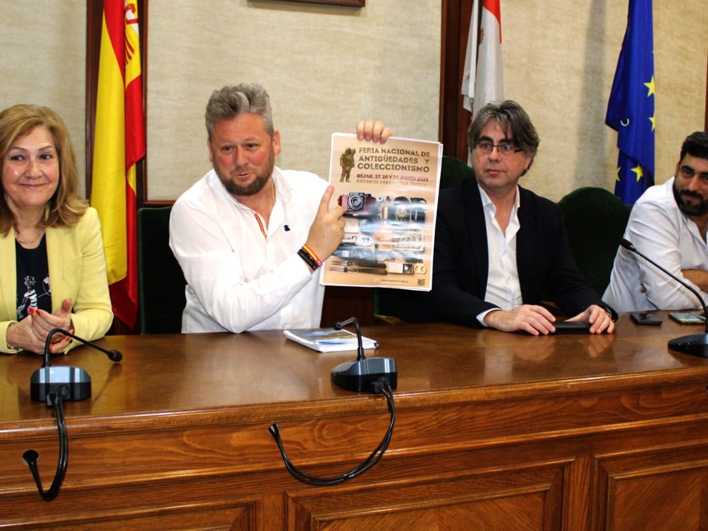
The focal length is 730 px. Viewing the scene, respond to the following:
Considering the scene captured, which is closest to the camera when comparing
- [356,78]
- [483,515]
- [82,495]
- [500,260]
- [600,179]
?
[82,495]

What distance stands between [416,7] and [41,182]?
7.94ft

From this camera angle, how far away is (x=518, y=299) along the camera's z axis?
109 inches

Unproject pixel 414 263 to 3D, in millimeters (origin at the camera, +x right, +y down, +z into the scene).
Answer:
(188, -5, 2266)

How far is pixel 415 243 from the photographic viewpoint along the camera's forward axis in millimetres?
2280

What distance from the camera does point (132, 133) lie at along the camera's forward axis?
320 cm

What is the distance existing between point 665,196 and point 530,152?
0.78 meters

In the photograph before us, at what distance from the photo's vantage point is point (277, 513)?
55.3 inches

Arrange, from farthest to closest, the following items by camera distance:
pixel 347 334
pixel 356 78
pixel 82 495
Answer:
1. pixel 356 78
2. pixel 347 334
3. pixel 82 495

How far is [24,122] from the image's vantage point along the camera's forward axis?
6.86 ft

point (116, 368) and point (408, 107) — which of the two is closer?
point (116, 368)

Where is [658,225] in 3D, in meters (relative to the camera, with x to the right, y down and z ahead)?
(1.26, -0.16, 3.01)

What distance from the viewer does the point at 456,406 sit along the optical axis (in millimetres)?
1521

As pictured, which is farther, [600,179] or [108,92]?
[600,179]

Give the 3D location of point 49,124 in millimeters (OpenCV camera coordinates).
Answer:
(-893, -415, 2145)

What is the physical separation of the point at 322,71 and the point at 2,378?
100.0 inches

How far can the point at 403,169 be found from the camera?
229 centimetres

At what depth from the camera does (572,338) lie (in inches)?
85.4

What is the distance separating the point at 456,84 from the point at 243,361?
265 centimetres

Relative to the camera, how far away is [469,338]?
7.02 ft

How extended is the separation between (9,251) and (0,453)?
0.99 meters

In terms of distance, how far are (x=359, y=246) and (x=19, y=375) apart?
1.05 meters

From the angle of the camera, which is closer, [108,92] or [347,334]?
[347,334]
